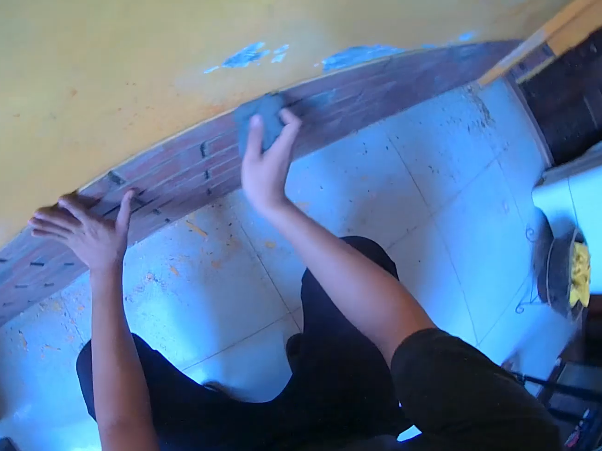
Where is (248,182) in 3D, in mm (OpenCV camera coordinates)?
(-73, -61, 392)

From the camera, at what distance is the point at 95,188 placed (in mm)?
301

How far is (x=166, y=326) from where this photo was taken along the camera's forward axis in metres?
0.688

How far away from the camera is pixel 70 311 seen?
61.4 centimetres

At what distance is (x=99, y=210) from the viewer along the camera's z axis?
1.154 feet

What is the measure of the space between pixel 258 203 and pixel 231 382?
55.0 centimetres

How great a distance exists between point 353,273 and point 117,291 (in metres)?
0.361

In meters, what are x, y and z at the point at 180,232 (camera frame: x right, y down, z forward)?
(-0.327, 0.018, 0.729)

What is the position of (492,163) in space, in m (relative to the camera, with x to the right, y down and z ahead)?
(0.896, -0.279, 1.072)

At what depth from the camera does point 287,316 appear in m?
0.775

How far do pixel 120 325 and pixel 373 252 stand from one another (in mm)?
442

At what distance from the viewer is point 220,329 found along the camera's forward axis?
28.64 inches

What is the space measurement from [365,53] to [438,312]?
0.825m

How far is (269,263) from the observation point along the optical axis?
0.778 metres

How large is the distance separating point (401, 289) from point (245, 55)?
13.90 inches

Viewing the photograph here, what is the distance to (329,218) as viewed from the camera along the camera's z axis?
0.842m

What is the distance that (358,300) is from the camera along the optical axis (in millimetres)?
390

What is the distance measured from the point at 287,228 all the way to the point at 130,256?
52.7 centimetres
